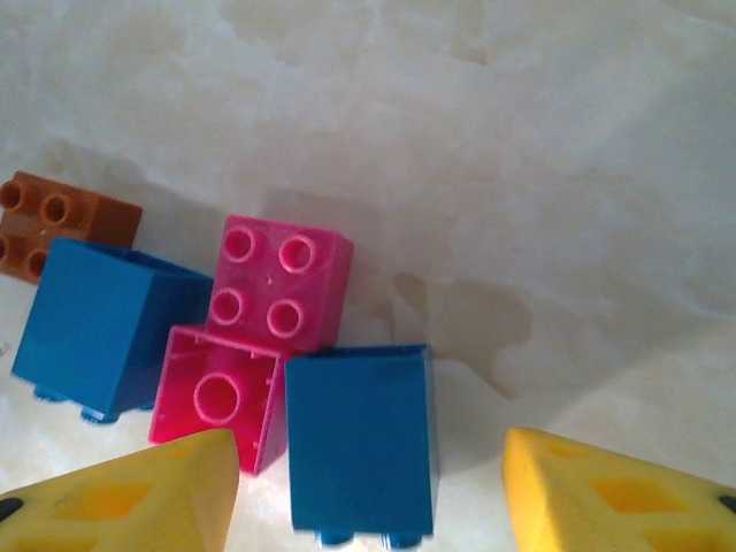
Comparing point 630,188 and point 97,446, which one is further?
point 97,446

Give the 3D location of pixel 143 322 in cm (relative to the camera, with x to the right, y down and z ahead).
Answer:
(-5.7, 1.1, 11.3)

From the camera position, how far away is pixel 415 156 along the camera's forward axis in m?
0.132

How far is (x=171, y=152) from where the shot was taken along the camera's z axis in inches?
5.79

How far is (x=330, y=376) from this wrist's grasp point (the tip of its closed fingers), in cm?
1.8

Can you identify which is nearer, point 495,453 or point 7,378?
point 495,453

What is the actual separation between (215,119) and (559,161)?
0.106 m

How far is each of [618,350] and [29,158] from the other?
7.86 inches

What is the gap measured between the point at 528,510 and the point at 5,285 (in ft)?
0.584

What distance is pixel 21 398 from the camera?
153 millimetres

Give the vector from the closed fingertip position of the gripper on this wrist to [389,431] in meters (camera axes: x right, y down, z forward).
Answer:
(0.004, -0.003, 0.004)

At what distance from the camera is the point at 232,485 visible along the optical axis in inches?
3.58

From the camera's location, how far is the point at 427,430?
9.6 cm

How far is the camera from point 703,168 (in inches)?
4.59

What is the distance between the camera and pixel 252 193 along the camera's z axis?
141mm

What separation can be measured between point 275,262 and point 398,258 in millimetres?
36

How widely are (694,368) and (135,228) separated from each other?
168 millimetres

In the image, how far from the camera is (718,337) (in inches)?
4.48

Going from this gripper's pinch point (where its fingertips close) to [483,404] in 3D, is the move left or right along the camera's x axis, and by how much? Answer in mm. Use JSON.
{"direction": "right", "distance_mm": 31}

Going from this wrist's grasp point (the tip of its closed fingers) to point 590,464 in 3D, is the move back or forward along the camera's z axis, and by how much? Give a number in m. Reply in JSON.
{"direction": "back", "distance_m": 0.020}

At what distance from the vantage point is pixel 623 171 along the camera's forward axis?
0.120 metres

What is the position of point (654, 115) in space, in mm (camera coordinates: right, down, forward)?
(77, -44, 120)

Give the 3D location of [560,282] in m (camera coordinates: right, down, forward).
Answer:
(0.052, 0.000, 0.122)

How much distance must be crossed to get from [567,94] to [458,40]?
1.38 inches

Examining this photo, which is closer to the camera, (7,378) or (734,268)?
(734,268)
